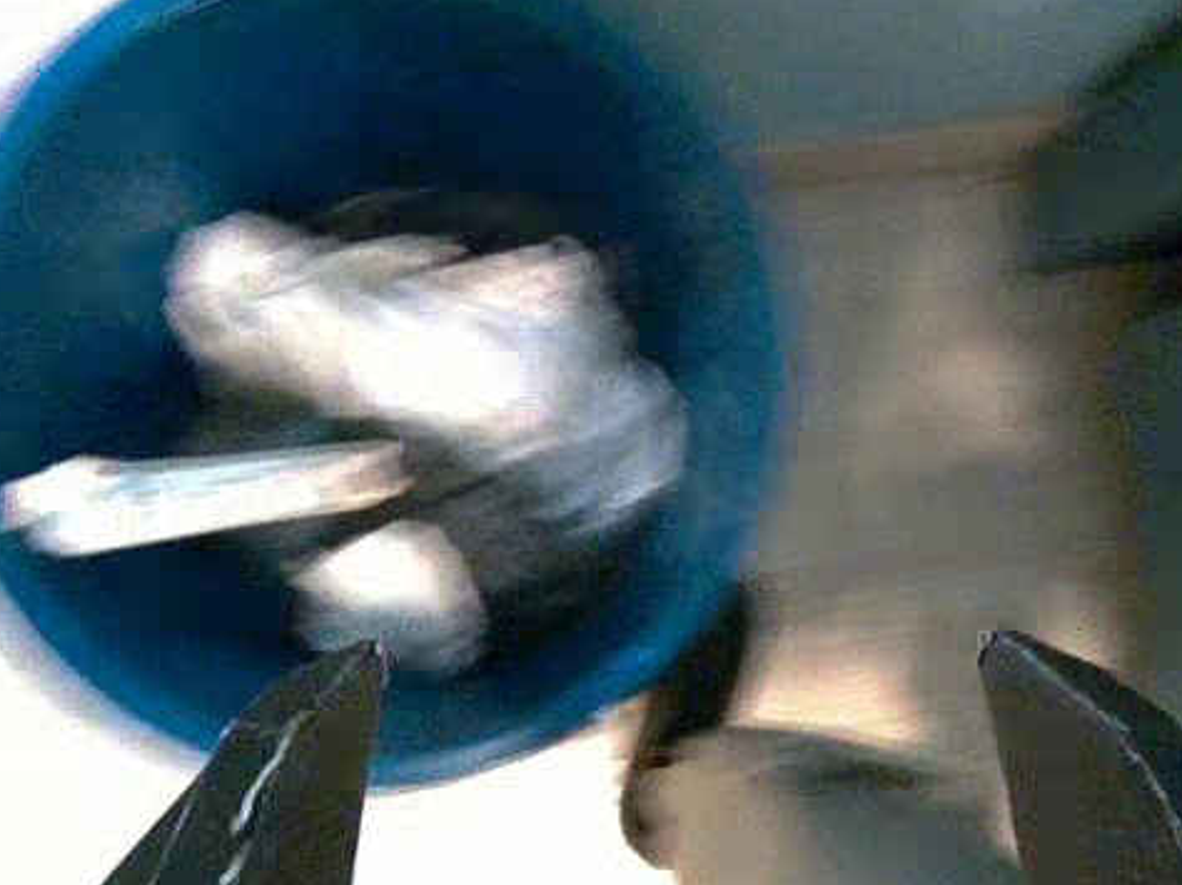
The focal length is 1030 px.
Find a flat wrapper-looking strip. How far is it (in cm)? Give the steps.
Pixel: (200, 489)
Edges: (0, 521), (401, 454)
Apparent size = √((401 - 0)² + (521 - 454)²) = 407 px
Physical size ≈ 15.6 cm
Depth = focal length × physical size / apparent size = 1030 × 15.6 / 407 = 39.5 cm
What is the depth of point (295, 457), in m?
0.429
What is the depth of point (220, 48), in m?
0.391
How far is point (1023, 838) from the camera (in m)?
0.103
